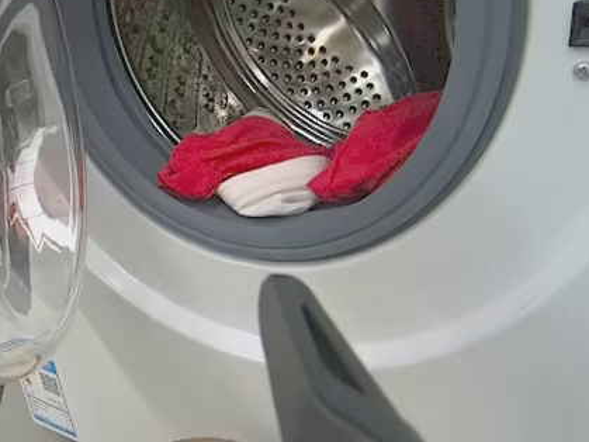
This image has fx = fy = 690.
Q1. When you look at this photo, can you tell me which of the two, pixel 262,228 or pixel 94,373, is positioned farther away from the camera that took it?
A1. pixel 94,373

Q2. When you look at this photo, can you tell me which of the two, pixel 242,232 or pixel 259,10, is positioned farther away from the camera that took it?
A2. pixel 259,10

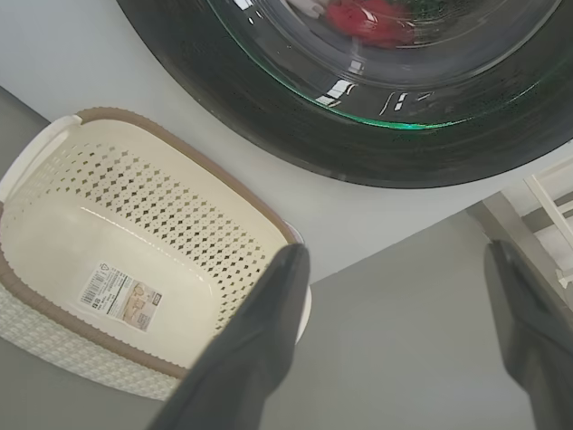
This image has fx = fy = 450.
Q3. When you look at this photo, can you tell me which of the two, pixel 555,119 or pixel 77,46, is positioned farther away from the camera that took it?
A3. pixel 77,46

